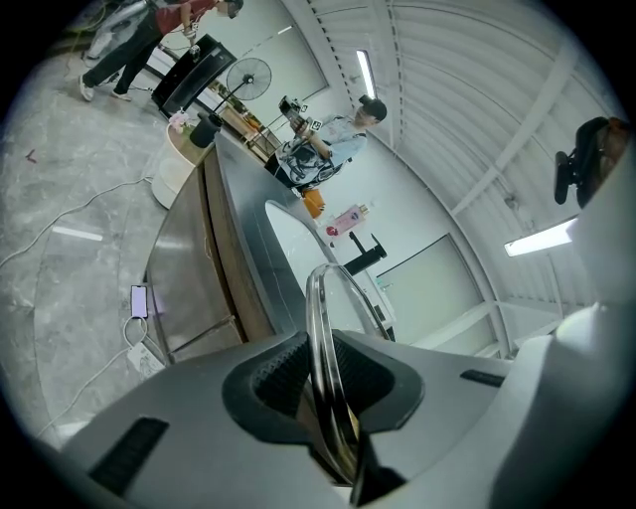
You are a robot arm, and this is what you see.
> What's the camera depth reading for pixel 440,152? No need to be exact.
1.8 m.
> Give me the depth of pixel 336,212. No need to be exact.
3.2 m.
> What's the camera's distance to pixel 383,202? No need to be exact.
2.9 m.
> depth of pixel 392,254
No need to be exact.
2.7 m.
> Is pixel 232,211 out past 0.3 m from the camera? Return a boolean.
False
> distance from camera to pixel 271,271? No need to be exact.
0.2 m.
